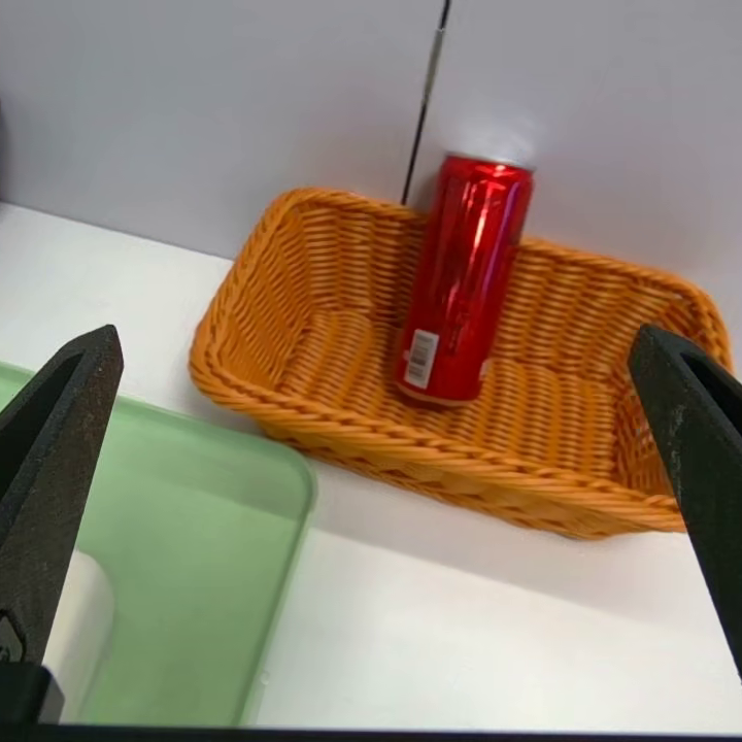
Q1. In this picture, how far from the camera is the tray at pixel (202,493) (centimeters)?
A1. ~39.9 cm

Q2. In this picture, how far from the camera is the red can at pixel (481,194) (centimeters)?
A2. ~38.0 cm

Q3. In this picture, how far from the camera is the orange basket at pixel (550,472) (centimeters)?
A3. ~32.7 cm

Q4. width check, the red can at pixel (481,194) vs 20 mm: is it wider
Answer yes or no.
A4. Yes

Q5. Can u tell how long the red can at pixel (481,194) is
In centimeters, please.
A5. ~14.4 cm

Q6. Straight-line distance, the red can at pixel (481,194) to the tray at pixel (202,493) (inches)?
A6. ~9.4 in

